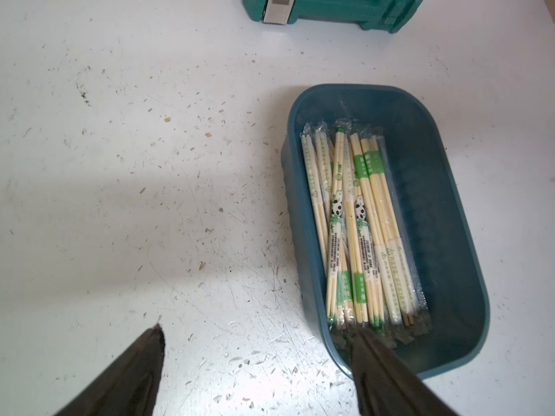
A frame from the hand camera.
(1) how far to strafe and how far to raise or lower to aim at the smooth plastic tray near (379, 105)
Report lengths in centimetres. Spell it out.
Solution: Right: thirteen centimetres / up: seven centimetres
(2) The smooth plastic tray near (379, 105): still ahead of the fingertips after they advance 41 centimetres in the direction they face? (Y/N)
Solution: N
